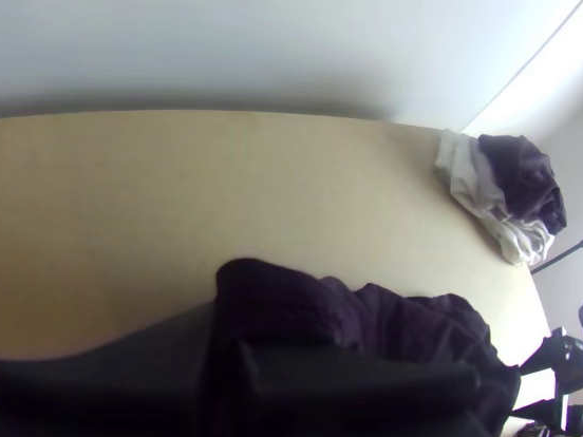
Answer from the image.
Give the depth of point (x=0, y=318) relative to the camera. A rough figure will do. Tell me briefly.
The depth is 25 centimeters.
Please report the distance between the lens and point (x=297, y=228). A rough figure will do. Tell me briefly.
Roughly 46 centimeters from the viewpoint.
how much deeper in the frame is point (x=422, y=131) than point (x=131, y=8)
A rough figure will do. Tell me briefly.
That's about 35 centimeters.
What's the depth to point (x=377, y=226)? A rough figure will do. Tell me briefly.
Its depth is about 53 centimeters.
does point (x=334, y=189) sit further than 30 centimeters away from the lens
yep
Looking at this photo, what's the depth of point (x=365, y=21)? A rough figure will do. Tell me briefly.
About 58 centimeters.
